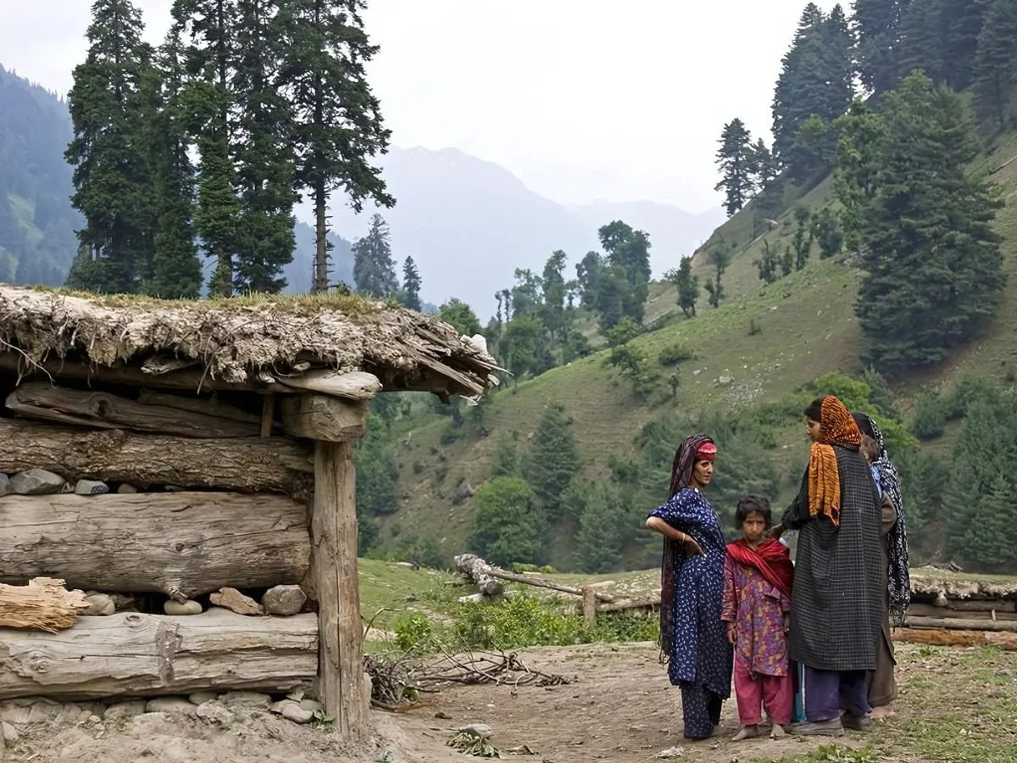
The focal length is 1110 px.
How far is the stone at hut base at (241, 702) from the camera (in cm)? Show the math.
Opposite edges: (218, 699), (271, 701)
Real size ~ 32.1 cm
Size in pixels = sqrt((271 - 218)**2 + (701 - 699)**2) = 53 px
Depth = focal length * real size / size in pixels = 1110 * 32.1 / 53 = 672.3 cm
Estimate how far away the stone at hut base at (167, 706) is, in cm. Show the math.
Opposite edges: (145, 705), (196, 707)
Real size ~ 29.9 cm
Size in pixels = sqrt((196 - 145)**2 + (707 - 705)**2) = 51 px
Depth = focal length * real size / size in pixels = 1110 * 29.9 / 51 = 650.8 cm
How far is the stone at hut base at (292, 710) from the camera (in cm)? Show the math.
Opposite edges: (274, 702), (312, 720)
Real size ~ 25.7 cm
Size in pixels = sqrt((312 - 274)**2 + (720 - 702)**2) = 42 px
Depth = focal length * real size / size in pixels = 1110 * 25.7 / 42 = 679.2 cm
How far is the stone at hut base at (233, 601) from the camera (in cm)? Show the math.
Opposite edges: (210, 593), (264, 613)
Real size ~ 35.4 cm
Size in pixels = sqrt((264 - 210)**2 + (613 - 593)**2) = 58 px
Depth = focal length * real size / size in pixels = 1110 * 35.4 / 58 = 677.5 cm
